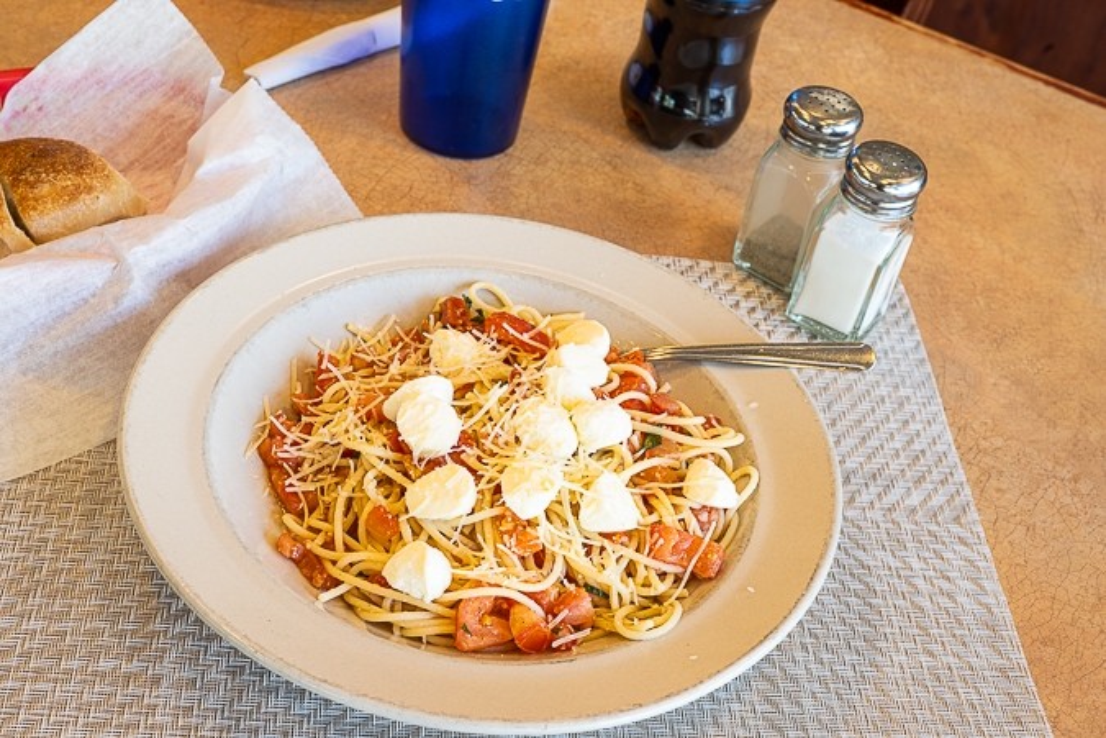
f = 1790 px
**Question:** Compute the real length of the spaghetti noodles at pixel (498, 479).
**Answer:** In the real world, the longest dimension of the spaghetti noodles at pixel (498, 479) is about 8 inches.

**Question:** check: width of the metal shaker cap at pixel (821, 120) < 3 inches?
**Answer:** yep

**Question:** how far between the diced tomato at pixel (685, 550) and the metal shaker cap at pixel (821, 120)
**Answer:** Straight-line distance, the diced tomato at pixel (685, 550) to the metal shaker cap at pixel (821, 120): 10 inches.

**Question:** How long is it, the clear glass shaker at pixel (795, 181)?
**Answer:** Physically, the clear glass shaker at pixel (795, 181) is about 4 inches in length.

